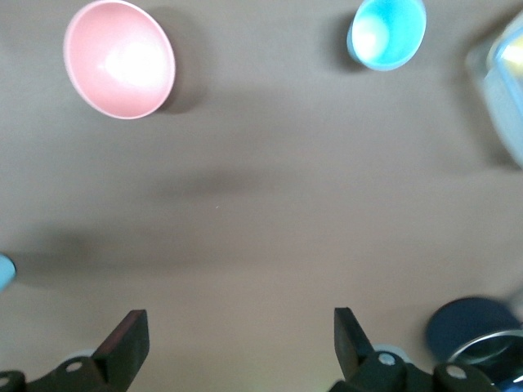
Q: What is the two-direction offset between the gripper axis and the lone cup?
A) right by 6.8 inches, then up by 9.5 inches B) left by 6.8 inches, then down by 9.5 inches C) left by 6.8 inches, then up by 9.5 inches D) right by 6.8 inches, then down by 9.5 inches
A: A) right by 6.8 inches, then up by 9.5 inches
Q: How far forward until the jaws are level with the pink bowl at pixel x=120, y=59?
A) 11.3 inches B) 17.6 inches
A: A) 11.3 inches
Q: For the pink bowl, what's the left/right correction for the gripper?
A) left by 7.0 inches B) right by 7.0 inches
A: A) left by 7.0 inches
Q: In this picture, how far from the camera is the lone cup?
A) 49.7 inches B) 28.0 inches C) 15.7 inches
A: C) 15.7 inches
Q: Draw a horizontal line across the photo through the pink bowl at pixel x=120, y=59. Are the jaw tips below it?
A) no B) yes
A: B) yes
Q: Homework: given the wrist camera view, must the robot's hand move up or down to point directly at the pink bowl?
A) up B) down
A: A) up
